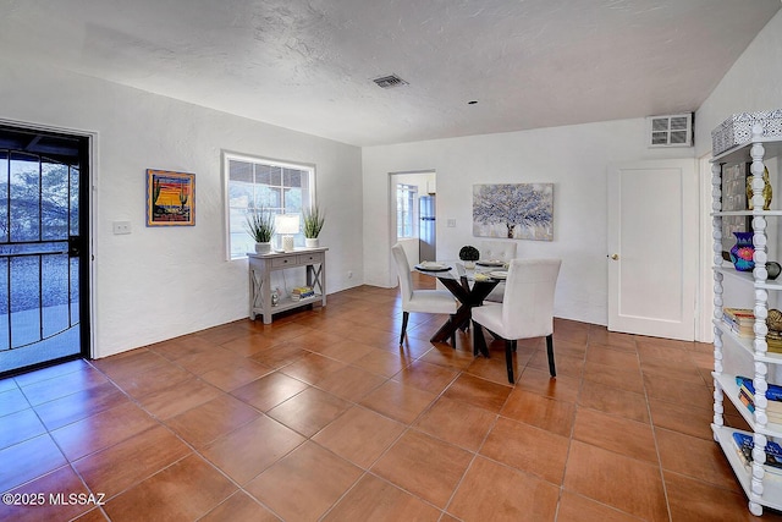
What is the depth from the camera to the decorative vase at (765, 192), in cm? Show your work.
Edges: (765, 165), (765, 209)
Real size across the view ≈ 20.6 cm
Size in the image = 209 − 165 = 44 px
Focal length ≈ 350 px
Depth = focal length × real size ÷ size in the image = 350 × 20.6 ÷ 44 = 163.9 cm
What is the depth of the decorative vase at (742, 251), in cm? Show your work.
Edges: (741, 232), (742, 271)
Real size across the view ≈ 19.9 cm
Size in the image = √((742 − 741)² + (271 − 232)²) = 39 px
Depth = focal length × real size ÷ size in the image = 350 × 19.9 ÷ 39 = 178.6 cm
